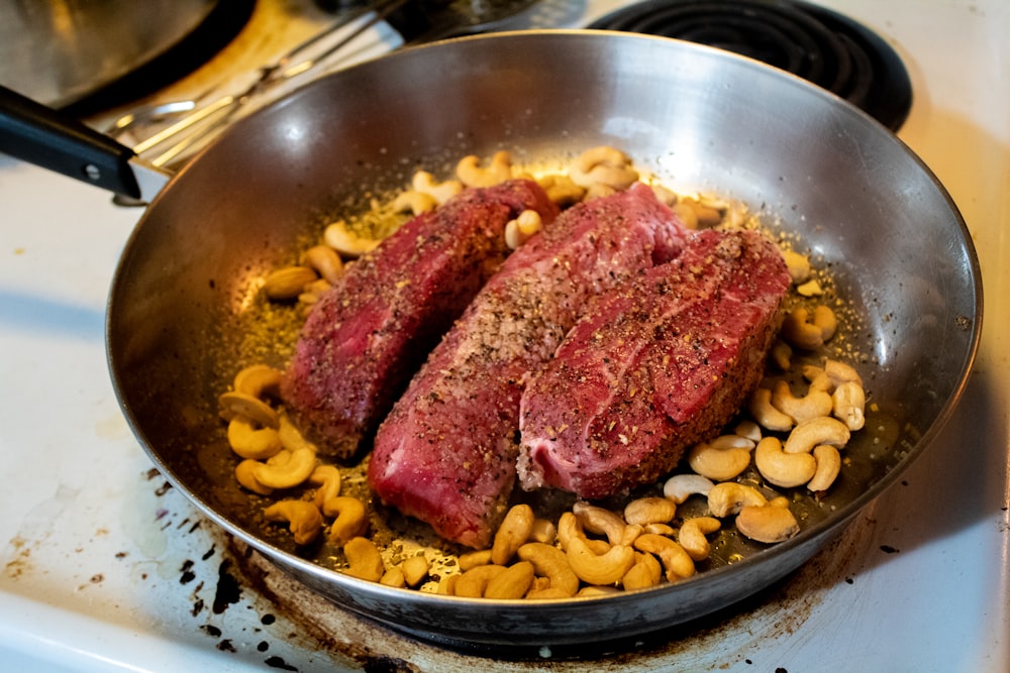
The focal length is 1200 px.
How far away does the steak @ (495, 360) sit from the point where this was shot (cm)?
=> 37.2 cm
